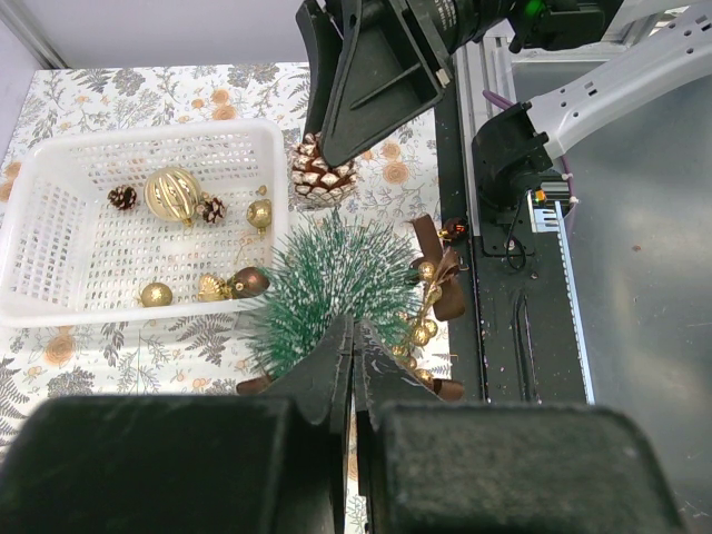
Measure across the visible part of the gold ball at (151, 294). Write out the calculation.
Actual size ≈ 3.7 cm
Opposite edges: (141, 294), (171, 294)
Apparent size = 171 - 141 = 30 px
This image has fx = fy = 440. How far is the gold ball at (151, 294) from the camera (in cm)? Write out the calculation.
Depth = focal length × actual size / apparent size = 440 × 3.7 / 30 = 54.3 cm
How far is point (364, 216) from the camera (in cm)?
63.5
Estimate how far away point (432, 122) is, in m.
0.692
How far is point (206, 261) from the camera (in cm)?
61.8
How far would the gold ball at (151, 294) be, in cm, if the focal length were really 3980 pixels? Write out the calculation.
Depth = focal length × actual size / apparent size = 3980 × 3.7 / 30 = 490.9 cm
